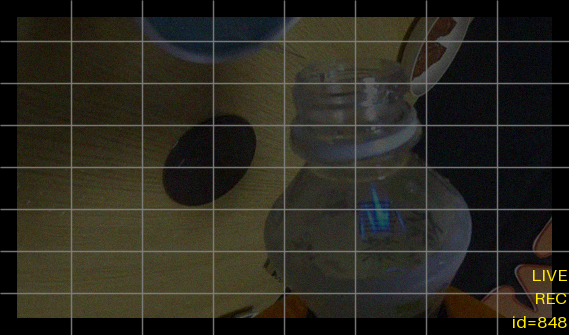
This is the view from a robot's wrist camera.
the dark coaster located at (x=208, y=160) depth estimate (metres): 0.33
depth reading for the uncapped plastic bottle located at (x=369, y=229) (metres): 0.08
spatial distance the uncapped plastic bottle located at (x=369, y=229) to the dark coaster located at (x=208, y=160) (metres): 0.28
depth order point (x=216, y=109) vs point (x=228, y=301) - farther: point (x=228, y=301)
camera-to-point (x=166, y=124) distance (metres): 0.27
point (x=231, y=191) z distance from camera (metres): 0.40
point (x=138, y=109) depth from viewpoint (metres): 0.24
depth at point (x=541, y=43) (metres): 0.52
